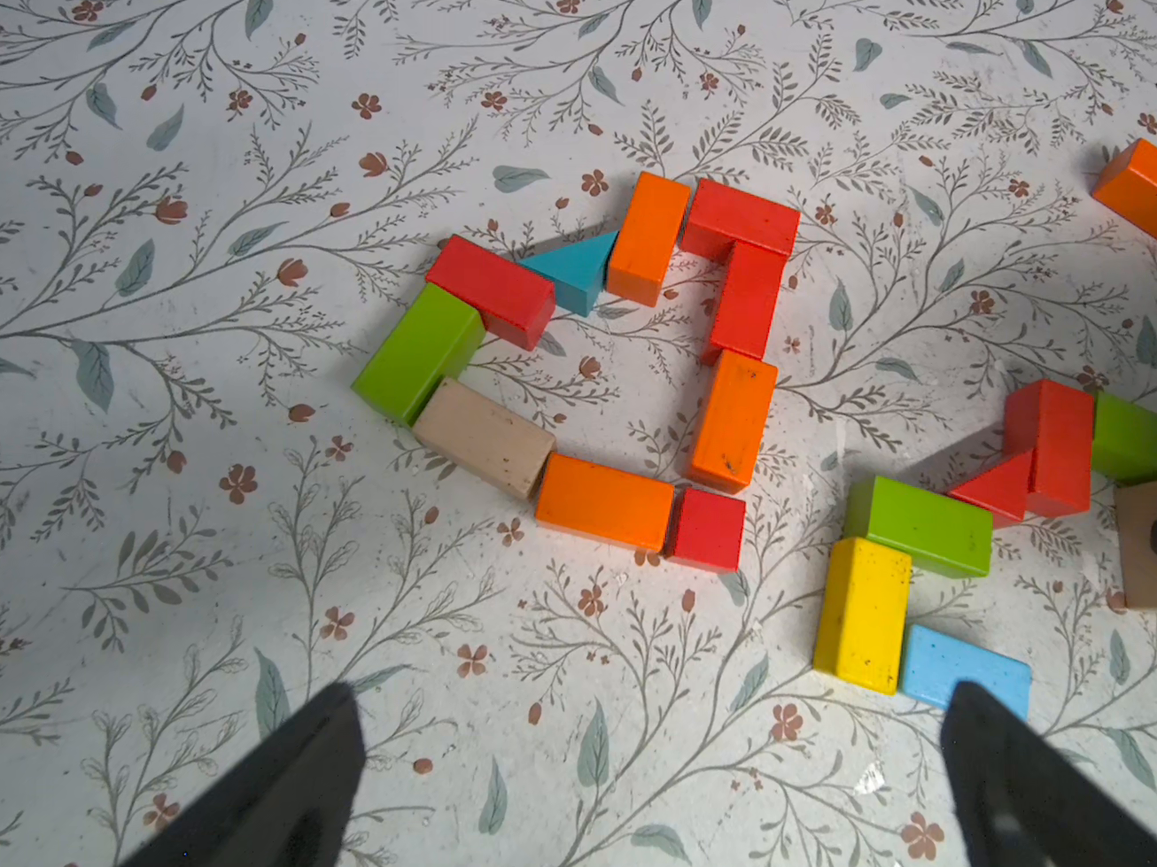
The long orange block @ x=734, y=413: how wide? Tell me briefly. Best guess: 3.1 cm.
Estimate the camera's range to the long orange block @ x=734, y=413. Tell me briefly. Roughly 28.9 cm from the viewpoint.
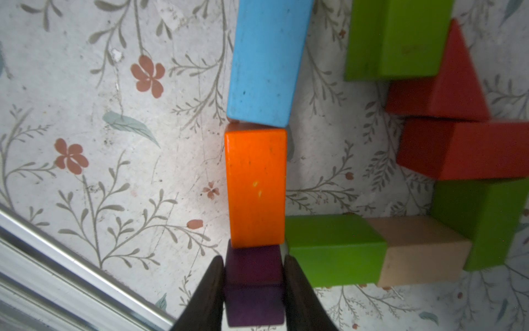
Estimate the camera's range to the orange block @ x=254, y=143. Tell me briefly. Roughly 8.5 cm from the viewpoint.
